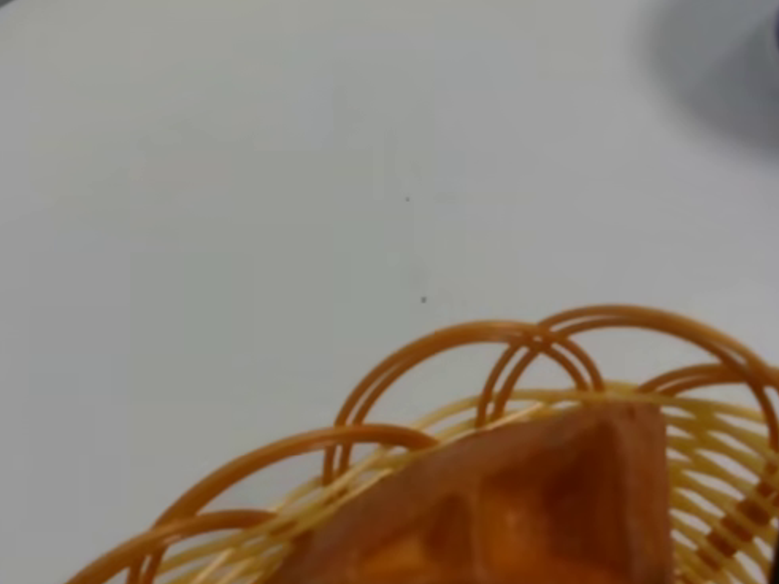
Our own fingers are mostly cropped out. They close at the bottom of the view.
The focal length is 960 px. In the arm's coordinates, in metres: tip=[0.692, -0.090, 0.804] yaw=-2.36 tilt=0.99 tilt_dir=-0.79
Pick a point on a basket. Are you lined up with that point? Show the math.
Basket: at (460, 341)
Spot straight below the gripper: below the picture
Offset right in the picture ≈ 0.025 m
Offset up in the picture ≈ 0.084 m
Picture right, in the arm's axes = (cos(yaw), sin(yaw)) = (cos(-2.36), sin(-2.36)) = (-0.710, -0.704)
Picture up, in the arm's axes = (-sin(yaw), cos(yaw)) = (0.704, -0.710)
Move = offset right · picture right + offset up · picture up = 0.025 · (-0.710, -0.704) + 0.084 · (0.704, -0.710) = (0.041, -0.077) m
Goal = tip + move = (0.692, -0.090) + (0.041, -0.077) = (0.733, -0.167) m
Distance to move = √(0.041² + (-0.077)²) = 0.087 m
Lined up (within 0.02 m)? 0.087 ≥ 0.02, so no
